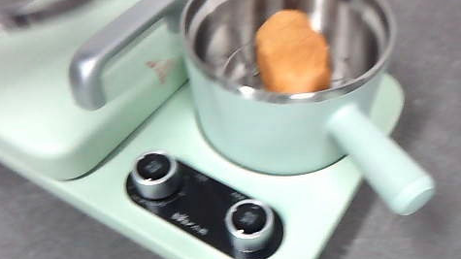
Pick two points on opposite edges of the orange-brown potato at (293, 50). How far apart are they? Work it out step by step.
Actual size ≈ 5.5 cm
Edges: (255, 56), (327, 46)
Size in pixels = √((327 - 255)² + (56 - 46)²) = 73 px
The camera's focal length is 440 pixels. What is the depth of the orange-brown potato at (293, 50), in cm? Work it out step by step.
Distance from the camera = focal length × actual size / size in pixels = 440 × 5.5 / 73 = 33.2 cm
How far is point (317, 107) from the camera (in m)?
0.293
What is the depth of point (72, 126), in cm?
33.0
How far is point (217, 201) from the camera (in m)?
0.336
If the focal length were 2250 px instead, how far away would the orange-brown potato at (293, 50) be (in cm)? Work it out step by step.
Distance from the camera = focal length × actual size / size in pixels = 2250 × 5.5 / 73 = 169.5 cm
